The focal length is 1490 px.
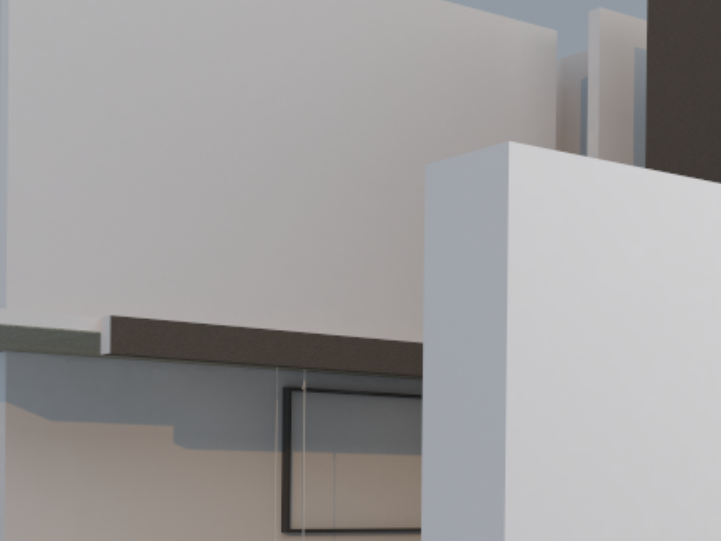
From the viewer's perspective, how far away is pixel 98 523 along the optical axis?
1217cm

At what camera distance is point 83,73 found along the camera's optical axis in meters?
12.6

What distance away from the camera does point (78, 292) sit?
12.3 m

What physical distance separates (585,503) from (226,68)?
8814 millimetres

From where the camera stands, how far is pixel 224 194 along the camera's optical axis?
13177 millimetres

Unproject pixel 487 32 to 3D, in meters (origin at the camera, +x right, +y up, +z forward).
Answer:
(1.25, 2.29, 14.97)

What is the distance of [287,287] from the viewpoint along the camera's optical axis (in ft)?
44.0

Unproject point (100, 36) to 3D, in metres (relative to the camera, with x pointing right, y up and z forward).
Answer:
(-2.07, 1.85, 12.73)

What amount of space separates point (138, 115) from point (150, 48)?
58 centimetres

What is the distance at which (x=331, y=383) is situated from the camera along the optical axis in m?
13.5

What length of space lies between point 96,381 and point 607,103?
5.66 m

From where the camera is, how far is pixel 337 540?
13367 millimetres

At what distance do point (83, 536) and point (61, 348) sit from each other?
1.62 m

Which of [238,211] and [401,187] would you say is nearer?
[238,211]

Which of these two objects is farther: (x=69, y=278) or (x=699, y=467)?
(x=69, y=278)

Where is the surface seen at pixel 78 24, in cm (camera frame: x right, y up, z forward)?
(-223, 192, 1265)

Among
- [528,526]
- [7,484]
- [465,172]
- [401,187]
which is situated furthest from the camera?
[401,187]

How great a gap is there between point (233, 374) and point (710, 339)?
310 inches

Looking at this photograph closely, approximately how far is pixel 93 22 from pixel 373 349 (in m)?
3.60

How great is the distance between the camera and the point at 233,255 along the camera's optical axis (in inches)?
517

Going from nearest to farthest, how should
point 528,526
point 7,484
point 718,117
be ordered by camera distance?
point 528,526 → point 7,484 → point 718,117

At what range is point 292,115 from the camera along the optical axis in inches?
537

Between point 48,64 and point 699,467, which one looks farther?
point 48,64
